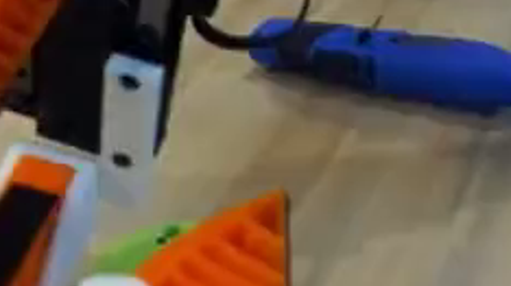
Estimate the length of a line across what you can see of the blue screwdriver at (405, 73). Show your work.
Actual size ≈ 4.5 cm
Endpoints: (402, 98), (412, 33)
Apparent size = √((412 − 402)² + (98 − 33)²) = 66 px
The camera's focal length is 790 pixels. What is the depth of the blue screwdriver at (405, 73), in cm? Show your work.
Distance from the camera = focal length × actual size / apparent size = 790 × 4.5 / 66 = 53.9 cm
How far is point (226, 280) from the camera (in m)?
0.139
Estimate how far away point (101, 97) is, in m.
0.270
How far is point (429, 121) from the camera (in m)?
0.549
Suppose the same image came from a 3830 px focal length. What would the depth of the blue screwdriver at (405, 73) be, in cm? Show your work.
Distance from the camera = focal length × actual size / apparent size = 3830 × 4.5 / 66 = 261.1 cm
